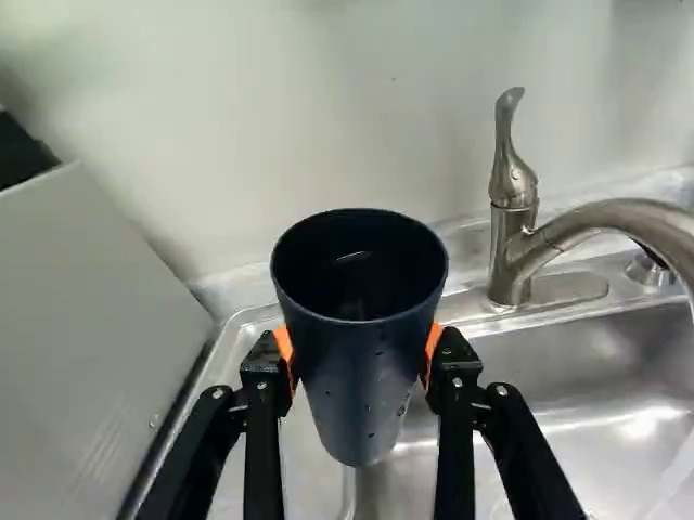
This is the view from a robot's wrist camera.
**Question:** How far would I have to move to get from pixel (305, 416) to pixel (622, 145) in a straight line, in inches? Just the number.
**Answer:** 22.2

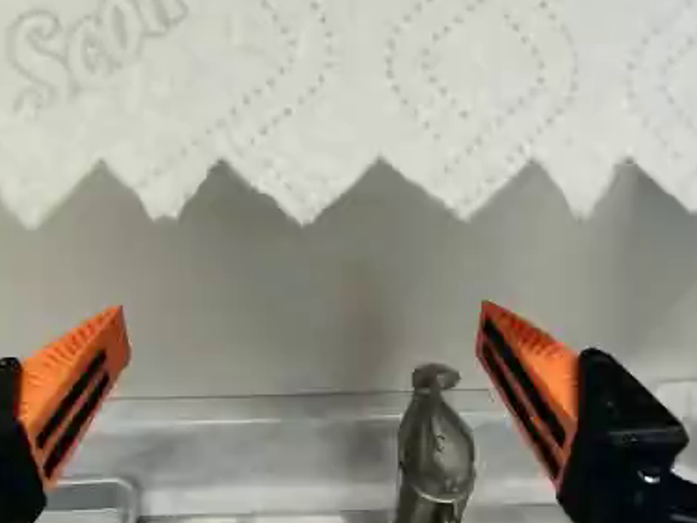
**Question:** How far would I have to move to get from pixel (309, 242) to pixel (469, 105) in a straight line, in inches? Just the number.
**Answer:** 10.0

